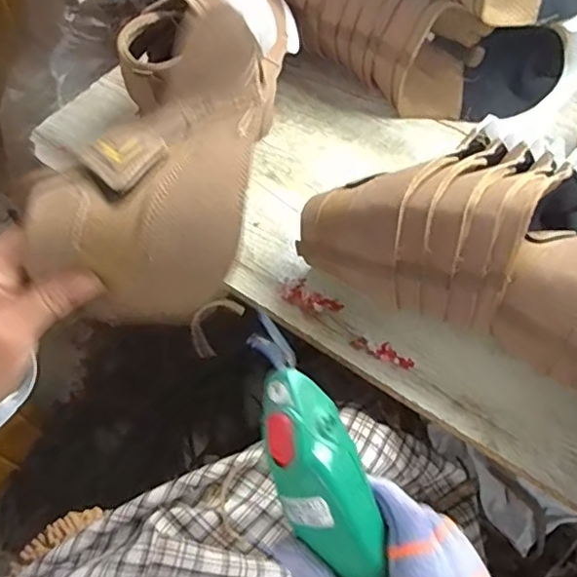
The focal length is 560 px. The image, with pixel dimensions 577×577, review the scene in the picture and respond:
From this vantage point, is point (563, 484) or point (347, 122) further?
point (347, 122)

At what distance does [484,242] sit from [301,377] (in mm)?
284

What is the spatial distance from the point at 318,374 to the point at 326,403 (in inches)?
31.34

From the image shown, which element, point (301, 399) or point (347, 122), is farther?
point (347, 122)

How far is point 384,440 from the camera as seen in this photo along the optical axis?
0.58 meters

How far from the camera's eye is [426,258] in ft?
1.70

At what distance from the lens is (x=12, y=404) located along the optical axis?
0.63 m

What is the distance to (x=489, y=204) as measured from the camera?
1.628 feet

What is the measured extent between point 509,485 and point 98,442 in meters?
0.73

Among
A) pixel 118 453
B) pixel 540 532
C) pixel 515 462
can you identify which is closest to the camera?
pixel 515 462

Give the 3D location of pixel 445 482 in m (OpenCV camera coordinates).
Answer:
(0.181, 0.223, 0.648)

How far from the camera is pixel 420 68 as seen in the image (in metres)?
0.79

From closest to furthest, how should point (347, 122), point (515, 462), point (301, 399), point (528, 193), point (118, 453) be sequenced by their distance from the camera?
point (301, 399)
point (528, 193)
point (515, 462)
point (347, 122)
point (118, 453)

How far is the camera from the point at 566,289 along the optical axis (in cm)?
49.3

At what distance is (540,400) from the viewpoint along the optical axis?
1.918 ft

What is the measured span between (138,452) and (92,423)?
0.348ft

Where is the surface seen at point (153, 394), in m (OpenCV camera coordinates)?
(-0.260, 0.204, 1.083)

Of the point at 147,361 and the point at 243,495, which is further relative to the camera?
the point at 147,361

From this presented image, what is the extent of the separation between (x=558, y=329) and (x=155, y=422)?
780 mm

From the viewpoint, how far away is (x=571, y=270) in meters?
0.50

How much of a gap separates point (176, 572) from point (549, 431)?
1.255 ft

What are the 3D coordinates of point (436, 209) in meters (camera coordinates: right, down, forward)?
(0.133, -0.071, 0.507)

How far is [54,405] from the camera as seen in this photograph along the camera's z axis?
1.08 metres
